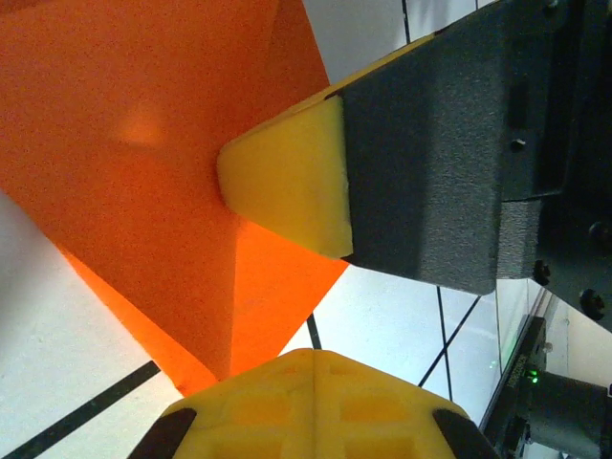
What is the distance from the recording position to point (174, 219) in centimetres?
9.0

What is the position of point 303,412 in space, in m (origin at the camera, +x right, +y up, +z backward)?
(0.000, -0.031, -0.064)

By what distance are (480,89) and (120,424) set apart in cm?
10.2

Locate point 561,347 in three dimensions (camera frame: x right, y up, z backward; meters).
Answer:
(0.398, -0.179, -0.579)

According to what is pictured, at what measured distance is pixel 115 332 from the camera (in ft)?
0.269

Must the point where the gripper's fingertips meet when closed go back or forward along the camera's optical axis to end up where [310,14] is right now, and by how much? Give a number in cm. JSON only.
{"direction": "forward", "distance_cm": 2.8}

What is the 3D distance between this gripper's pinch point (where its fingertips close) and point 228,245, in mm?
39

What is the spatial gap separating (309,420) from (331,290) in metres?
0.078

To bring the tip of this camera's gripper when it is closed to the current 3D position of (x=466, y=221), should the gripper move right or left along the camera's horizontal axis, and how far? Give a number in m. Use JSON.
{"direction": "right", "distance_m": 0.032}

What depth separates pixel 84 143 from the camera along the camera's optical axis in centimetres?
7.5

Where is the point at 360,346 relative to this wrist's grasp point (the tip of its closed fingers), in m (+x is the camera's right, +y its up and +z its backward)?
(0.022, -0.013, -0.062)

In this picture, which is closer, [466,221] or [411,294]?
[466,221]

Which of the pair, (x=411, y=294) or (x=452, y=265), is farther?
(x=411, y=294)

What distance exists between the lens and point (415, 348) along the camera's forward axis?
0.635ft

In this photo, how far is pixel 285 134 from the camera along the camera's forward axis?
77 mm

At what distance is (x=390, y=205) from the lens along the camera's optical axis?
2.97 inches

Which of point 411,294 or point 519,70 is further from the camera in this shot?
point 411,294

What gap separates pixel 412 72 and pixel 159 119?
0.184 ft

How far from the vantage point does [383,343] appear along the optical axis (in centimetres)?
16.9

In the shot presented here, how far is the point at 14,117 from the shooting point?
0.066 meters

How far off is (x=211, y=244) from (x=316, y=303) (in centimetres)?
4.8

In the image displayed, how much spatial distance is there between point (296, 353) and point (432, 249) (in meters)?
0.038

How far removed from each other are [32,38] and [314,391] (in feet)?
0.270

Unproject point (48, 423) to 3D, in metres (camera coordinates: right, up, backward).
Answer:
(-0.050, -0.037, -0.073)

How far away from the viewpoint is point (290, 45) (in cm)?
11.6
